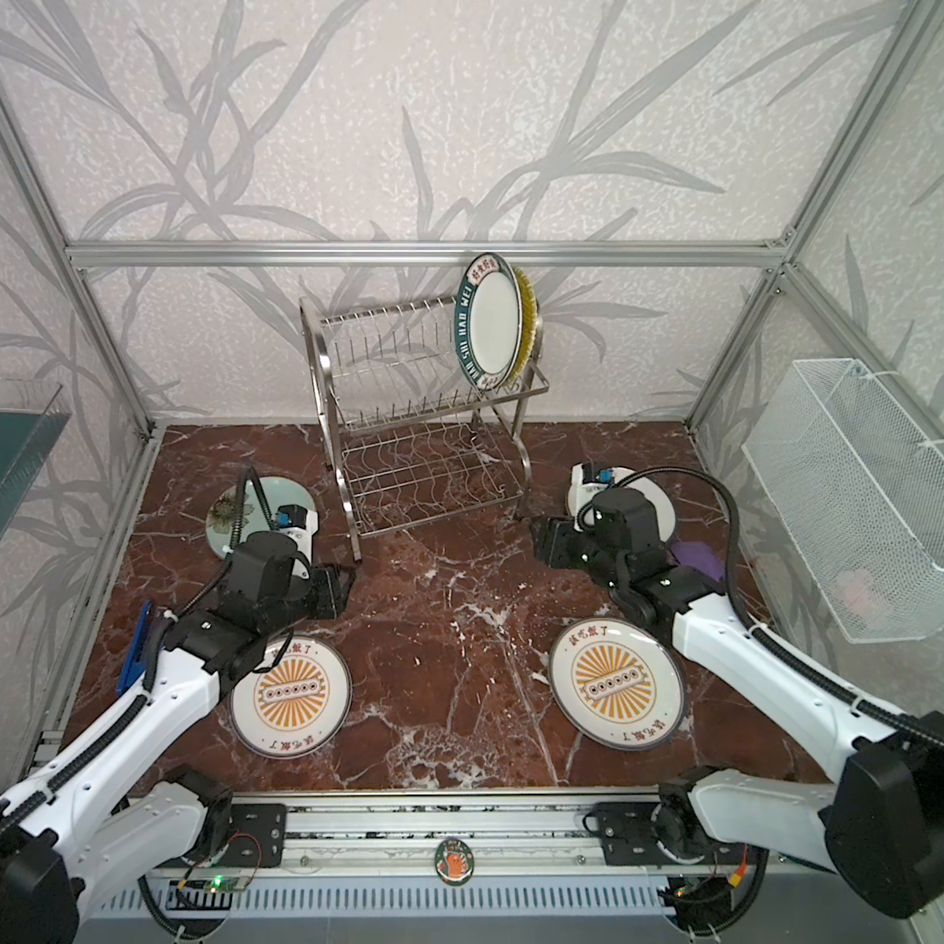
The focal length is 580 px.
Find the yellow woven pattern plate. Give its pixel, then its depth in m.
(532, 333), 0.808 m
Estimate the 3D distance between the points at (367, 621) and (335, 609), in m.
0.253
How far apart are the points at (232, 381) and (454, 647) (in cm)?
69.6
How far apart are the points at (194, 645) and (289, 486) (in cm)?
56.5
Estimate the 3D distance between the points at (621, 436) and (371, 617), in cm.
66.0
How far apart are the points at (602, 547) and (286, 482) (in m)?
0.638
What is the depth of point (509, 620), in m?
0.952
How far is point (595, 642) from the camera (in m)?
0.921
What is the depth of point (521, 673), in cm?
89.4
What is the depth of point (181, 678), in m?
0.531
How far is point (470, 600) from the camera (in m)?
0.974
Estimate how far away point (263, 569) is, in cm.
59.9
